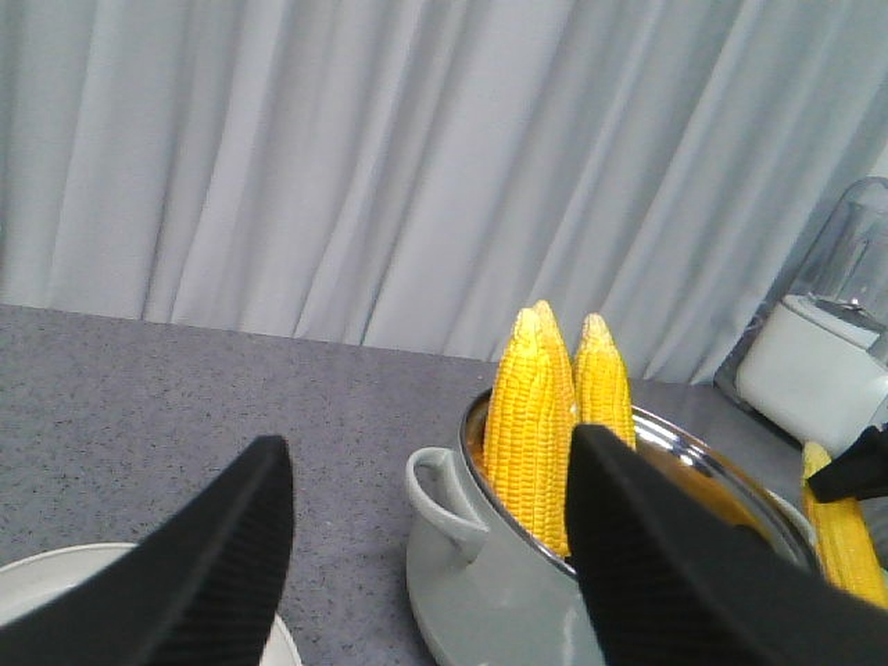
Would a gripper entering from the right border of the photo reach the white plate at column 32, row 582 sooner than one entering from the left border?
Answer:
no
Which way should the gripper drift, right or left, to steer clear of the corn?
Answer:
left
